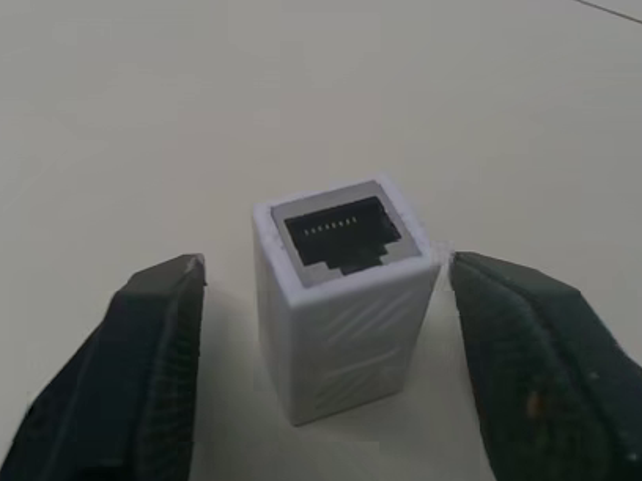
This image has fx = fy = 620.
Input: depth of point column 471, row 442
A: 61 millimetres
B: 97 millimetres
Output: B: 97 millimetres
Input: Tell me the distance between the white coupler located at column 340, row 296 and point column 471, row 442.
A: 60 millimetres
B: 35 millimetres
Output: B: 35 millimetres
Input: Less than 40 millimetres from the camera: is that where the white coupler located at column 340, row 296 is?
A: No
B: Yes
Output: A: No
Input: Estimate how far point column 298, row 274 lies from point column 250, row 409 in the physical scene.
A: 94 millimetres
B: 64 millimetres
C: 30 millimetres
D: 44 millimetres
Output: C: 30 millimetres
Input: dist point column 557, row 291 to point column 496, row 352?
Output: 13 millimetres
Input: Please give distance of point column 375, row 327 from point column 323, row 321.
Output: 8 millimetres
Input: Tell me the distance from the viewpoint to point column 496, row 352.
A: 90 millimetres
B: 49 millimetres
Output: A: 90 millimetres
Input: Estimate the camera's range to point column 250, row 409.
A: 99 millimetres
B: 347 millimetres
C: 186 millimetres
Output: A: 99 millimetres
